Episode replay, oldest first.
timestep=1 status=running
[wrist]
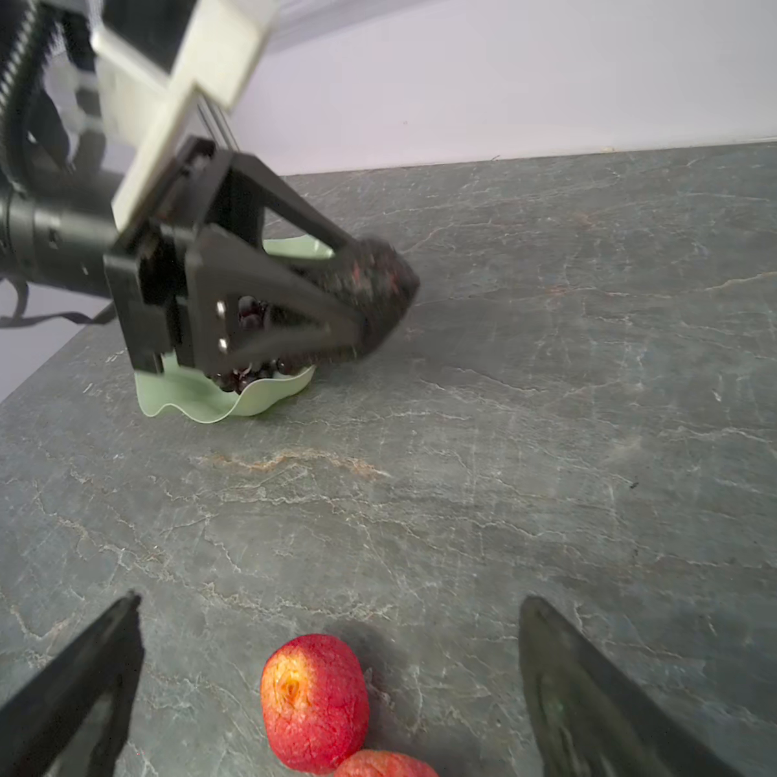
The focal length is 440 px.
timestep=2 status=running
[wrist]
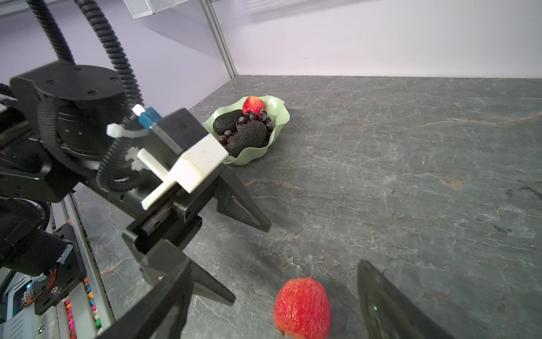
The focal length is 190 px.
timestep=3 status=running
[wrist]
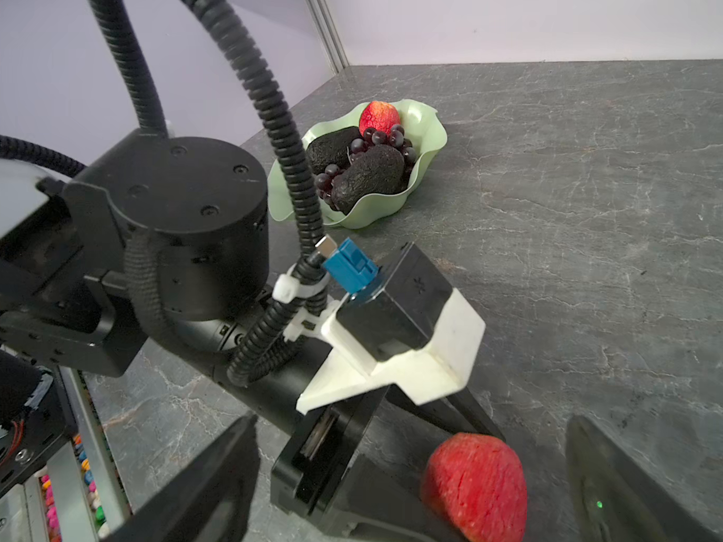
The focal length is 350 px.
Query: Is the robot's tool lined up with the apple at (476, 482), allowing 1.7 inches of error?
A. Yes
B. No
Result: B.
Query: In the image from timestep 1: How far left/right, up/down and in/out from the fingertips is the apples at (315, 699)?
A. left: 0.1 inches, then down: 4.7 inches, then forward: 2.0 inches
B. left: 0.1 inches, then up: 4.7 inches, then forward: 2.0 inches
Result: A.
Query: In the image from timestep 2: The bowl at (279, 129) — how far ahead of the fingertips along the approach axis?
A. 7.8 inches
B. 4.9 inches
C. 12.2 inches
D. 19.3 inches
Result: C.
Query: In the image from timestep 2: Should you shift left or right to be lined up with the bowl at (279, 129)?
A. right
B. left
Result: A.
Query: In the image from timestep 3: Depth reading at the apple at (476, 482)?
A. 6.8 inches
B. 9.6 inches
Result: A.
